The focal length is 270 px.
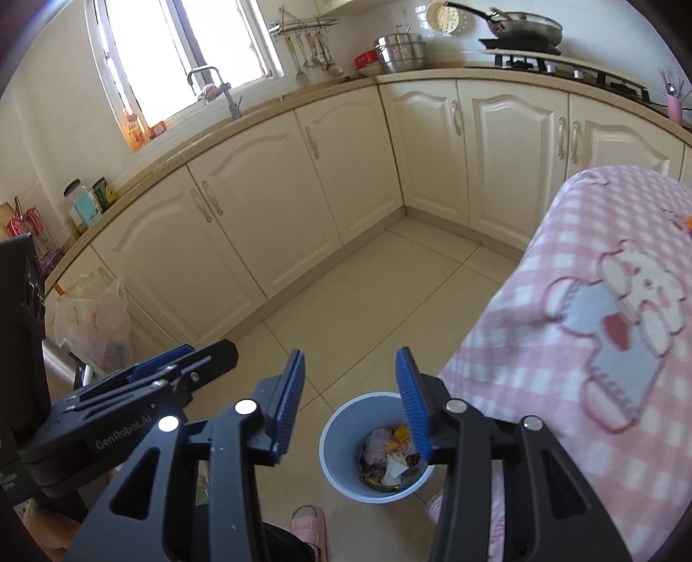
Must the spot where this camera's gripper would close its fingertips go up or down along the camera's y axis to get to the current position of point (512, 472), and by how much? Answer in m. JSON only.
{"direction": "down", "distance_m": 0.019}

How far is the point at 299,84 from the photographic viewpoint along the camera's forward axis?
121.0cm

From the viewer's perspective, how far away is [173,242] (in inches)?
29.89

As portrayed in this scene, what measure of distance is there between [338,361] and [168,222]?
0.770 m

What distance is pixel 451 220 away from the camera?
1.180 m

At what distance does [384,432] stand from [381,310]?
501 millimetres

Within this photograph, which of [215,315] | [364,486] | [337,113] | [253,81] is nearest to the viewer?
[364,486]

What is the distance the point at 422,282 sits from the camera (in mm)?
1084

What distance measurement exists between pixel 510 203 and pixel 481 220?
19.0 cm

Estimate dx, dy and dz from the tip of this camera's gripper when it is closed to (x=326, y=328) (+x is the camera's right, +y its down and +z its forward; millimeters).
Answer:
(-88, 120, 915)

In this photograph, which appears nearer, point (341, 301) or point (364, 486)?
point (364, 486)

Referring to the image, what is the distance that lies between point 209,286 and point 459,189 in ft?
3.597

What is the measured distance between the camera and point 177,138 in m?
0.994

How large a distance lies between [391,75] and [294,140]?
0.507 meters

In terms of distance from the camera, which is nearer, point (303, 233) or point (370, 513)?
point (370, 513)

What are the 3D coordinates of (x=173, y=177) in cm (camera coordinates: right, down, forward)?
(-55.8, -35.6, 65.7)

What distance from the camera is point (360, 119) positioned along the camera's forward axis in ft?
3.176

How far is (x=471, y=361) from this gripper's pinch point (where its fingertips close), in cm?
10.9

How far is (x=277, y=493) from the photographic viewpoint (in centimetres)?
63.1

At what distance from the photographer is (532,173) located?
0.691m

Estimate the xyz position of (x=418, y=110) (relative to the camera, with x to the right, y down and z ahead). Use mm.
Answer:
(285, -728, 881)

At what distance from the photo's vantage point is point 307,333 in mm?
1054

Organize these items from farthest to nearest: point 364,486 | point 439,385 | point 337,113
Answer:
point 337,113
point 364,486
point 439,385

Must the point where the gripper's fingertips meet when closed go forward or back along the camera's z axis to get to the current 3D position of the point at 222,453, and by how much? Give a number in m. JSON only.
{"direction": "back", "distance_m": 0.074}

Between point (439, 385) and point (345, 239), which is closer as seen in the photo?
point (439, 385)

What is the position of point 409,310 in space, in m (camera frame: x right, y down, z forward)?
(0.233, 0.081, 1.006)

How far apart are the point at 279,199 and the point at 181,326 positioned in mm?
636
